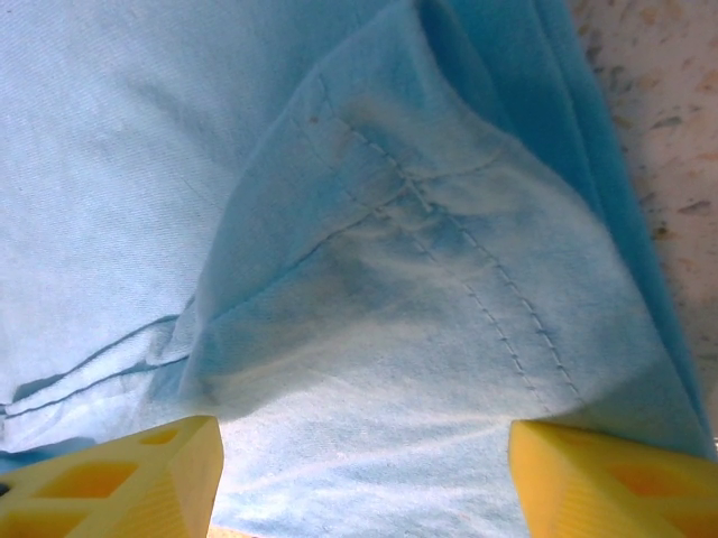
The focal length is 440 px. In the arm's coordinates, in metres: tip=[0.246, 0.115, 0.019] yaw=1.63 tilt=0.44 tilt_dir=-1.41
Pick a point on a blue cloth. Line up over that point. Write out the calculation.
Blue cloth: at (340, 229)
Where the gripper would land: (380, 412)
Error right in the image ~ -0.007 m
Error up in the image ~ 0.045 m
Image right, in the arm's axes = (cos(yaw), sin(yaw)) = (cos(1.63), sin(1.63)) = (-0.059, 0.998)
Image up, in the arm's axes = (-sin(yaw), cos(yaw)) = (-0.998, -0.059)
Move = error right * image right + error up * image up = -0.007 * (-0.059, 0.998) + 0.045 * (-0.998, -0.059) = (-0.044, -0.010) m
Target = tip + move = (0.246, 0.115) + (-0.044, -0.010) = (0.202, 0.105) m
Distance to move = sqrt((-0.044)**2 + (-0.010)**2) = 0.045 m
Lined up already (within 0.02 m)? 0.045 >= 0.02, so no
